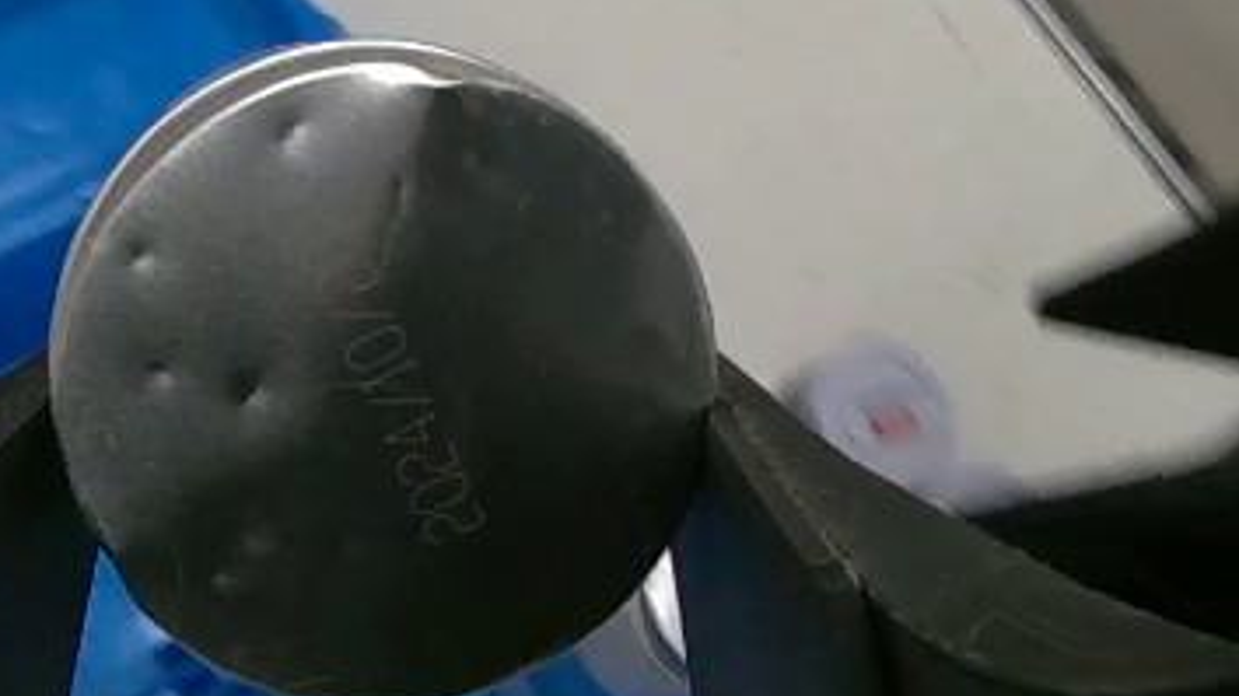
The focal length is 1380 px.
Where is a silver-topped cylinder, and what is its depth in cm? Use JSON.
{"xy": [383, 368], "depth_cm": 11.8}
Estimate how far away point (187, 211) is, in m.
0.12
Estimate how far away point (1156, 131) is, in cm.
81.0
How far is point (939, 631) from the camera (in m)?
0.07
